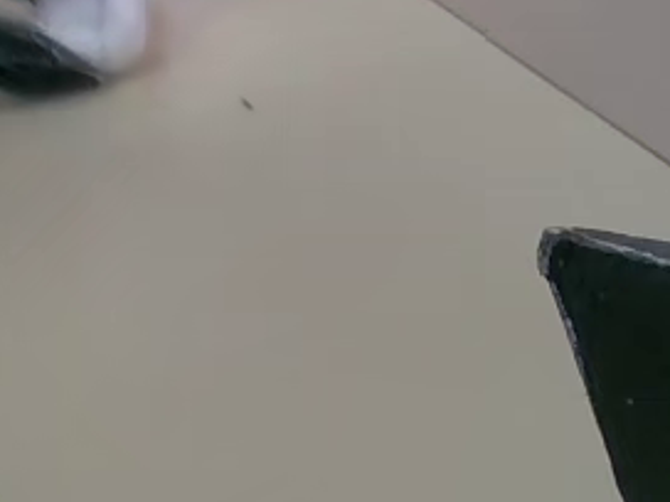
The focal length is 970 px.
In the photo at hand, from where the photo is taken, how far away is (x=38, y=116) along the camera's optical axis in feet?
1.05

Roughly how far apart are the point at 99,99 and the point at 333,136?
8.4cm

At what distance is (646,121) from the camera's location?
1.018 ft

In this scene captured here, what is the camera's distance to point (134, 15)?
1.097ft

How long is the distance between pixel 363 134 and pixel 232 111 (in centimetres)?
4.4

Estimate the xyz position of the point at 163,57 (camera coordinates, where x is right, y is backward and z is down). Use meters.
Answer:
(-0.062, -0.342, -0.070)

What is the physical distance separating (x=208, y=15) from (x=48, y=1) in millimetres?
62

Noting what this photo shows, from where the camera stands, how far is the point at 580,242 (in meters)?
0.10

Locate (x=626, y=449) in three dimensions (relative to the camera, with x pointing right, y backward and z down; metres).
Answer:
(0.026, -0.096, 0.018)

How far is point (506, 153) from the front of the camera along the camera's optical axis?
0.30 m

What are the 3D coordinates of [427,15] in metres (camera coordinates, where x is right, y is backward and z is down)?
(0.033, -0.356, -0.086)

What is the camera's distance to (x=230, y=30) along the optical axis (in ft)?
1.16

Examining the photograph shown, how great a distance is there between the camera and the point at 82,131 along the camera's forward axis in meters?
0.31

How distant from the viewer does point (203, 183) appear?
0.960ft

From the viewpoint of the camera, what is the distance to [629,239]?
0.312 ft
